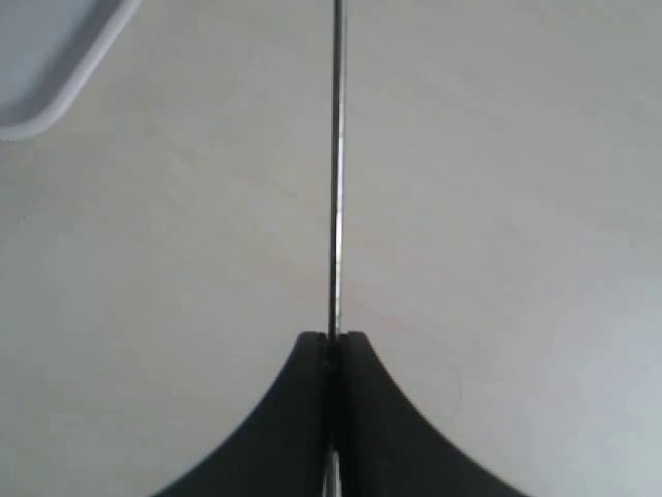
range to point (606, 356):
28 cm.
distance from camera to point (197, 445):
24 cm.
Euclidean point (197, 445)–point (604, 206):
24 cm.
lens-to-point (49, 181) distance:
23 cm.
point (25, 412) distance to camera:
23 cm.
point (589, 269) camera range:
28 cm.
